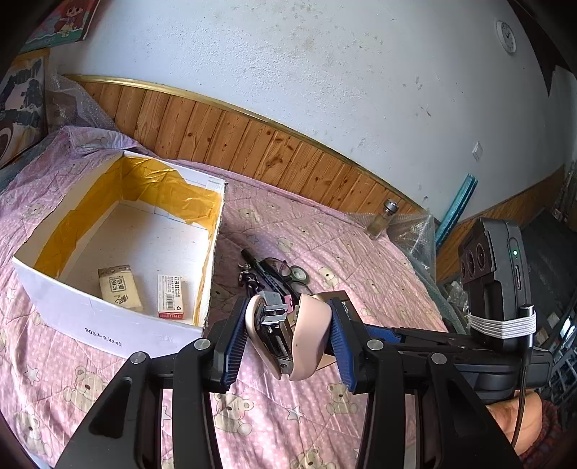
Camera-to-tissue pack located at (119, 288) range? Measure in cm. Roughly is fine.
23 cm.
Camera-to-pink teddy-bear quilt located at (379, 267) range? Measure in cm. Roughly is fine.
72 cm.
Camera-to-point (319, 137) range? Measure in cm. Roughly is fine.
70 cm.
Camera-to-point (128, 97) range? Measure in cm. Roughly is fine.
45 cm.
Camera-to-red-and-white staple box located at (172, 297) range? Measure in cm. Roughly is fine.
28 cm.
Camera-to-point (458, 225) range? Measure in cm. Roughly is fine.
116 cm.
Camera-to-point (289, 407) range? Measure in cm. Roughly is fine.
24 cm.
